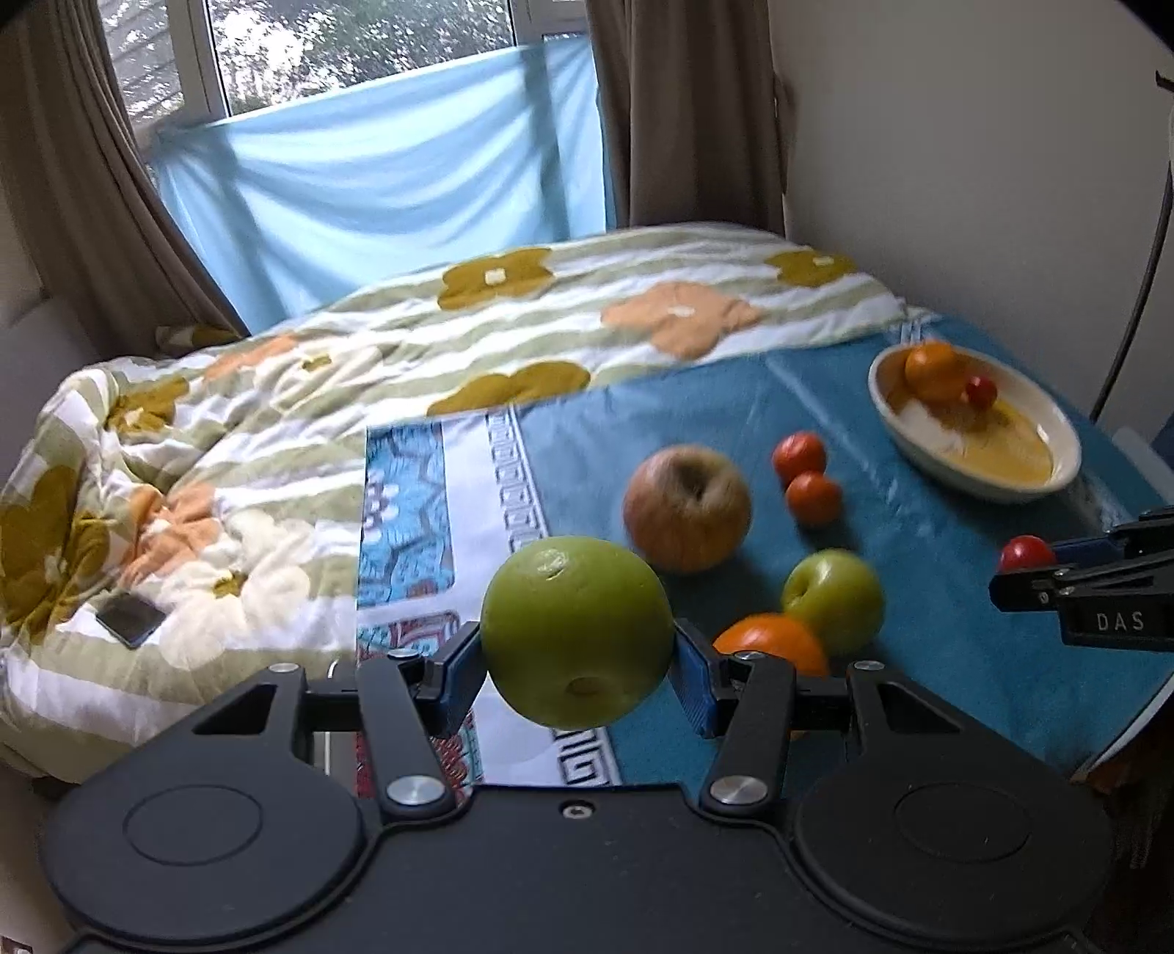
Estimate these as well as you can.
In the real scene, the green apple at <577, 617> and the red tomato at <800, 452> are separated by 27 centimeters, point to point.
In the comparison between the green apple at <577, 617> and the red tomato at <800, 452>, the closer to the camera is the green apple.
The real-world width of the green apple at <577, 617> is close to 5 centimeters.
